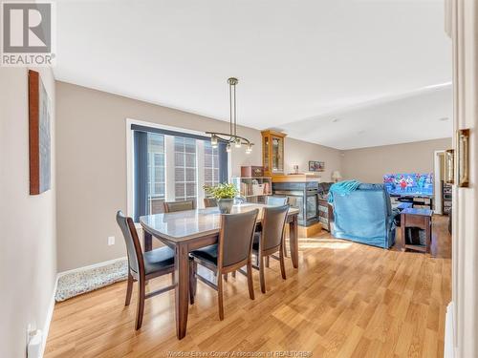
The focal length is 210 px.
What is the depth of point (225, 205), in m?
2.430
